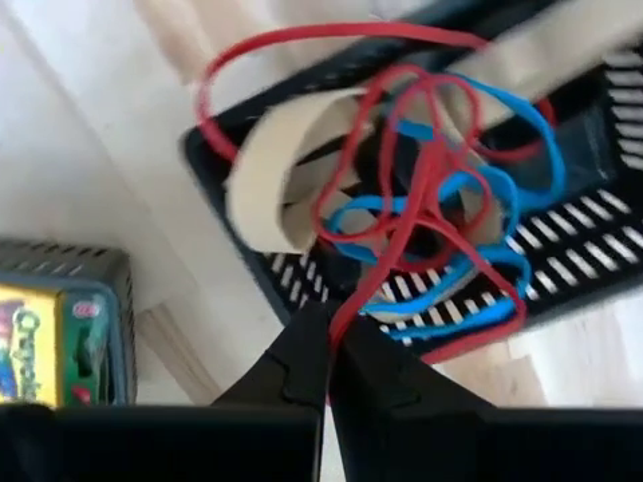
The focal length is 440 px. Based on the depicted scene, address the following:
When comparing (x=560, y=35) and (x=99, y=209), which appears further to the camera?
(x=99, y=209)

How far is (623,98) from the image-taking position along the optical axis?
0.169 metres

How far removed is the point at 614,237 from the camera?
0.170 meters

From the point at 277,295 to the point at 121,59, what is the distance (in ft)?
0.363

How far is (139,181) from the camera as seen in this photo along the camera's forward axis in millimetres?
183

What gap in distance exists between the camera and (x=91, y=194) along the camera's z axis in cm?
18.4

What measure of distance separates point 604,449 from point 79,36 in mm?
193

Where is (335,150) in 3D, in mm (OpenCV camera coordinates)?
(5, -34, 164)

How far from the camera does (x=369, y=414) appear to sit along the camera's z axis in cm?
6.7

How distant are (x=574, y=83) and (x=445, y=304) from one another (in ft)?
0.304

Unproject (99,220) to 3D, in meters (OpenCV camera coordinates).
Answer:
(-0.101, -0.009, 0.189)

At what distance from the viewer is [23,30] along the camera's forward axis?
15.6cm

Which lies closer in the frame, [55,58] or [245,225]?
[245,225]

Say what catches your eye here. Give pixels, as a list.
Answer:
- wide beige band (271, 159)

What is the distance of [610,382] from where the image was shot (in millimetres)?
245

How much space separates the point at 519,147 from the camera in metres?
0.166

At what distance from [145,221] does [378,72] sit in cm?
12.1

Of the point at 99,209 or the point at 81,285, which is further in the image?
the point at 99,209
